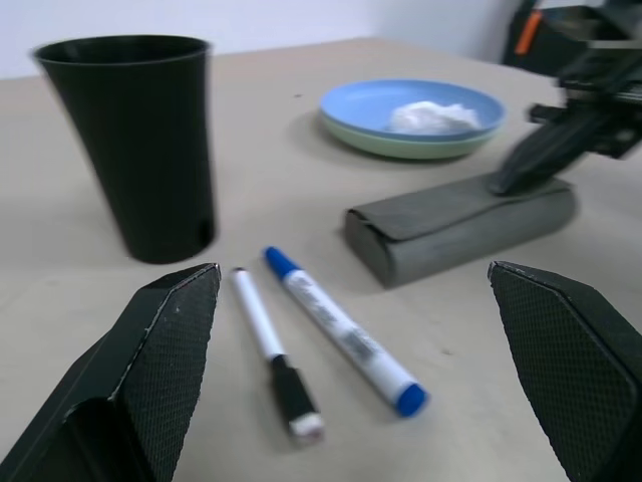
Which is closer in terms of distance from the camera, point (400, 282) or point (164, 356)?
point (164, 356)

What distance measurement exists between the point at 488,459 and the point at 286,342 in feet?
0.325

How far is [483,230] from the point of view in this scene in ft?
0.786

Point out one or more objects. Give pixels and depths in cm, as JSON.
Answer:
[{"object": "green plate", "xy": [401, 147], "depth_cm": 35.2}, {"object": "crumpled white tissue", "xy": [434, 115], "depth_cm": 36.0}]

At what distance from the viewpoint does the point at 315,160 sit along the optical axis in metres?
0.370

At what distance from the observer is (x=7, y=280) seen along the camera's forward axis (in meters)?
0.227

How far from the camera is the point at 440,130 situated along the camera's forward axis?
0.353m

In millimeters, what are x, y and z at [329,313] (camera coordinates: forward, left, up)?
(196, -5, -36)

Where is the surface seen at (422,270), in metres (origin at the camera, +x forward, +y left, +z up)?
(0.230, -0.060, -0.017)

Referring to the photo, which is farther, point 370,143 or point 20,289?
point 370,143

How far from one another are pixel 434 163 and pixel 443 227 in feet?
0.526

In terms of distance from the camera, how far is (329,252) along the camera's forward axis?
25.6cm

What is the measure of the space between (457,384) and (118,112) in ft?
0.650

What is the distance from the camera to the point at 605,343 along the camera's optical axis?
0.062 metres

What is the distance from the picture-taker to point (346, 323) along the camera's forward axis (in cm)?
18.9

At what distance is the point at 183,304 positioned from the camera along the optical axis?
3.09 inches

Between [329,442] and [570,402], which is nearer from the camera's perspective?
[570,402]

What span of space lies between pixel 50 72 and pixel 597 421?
0.727ft
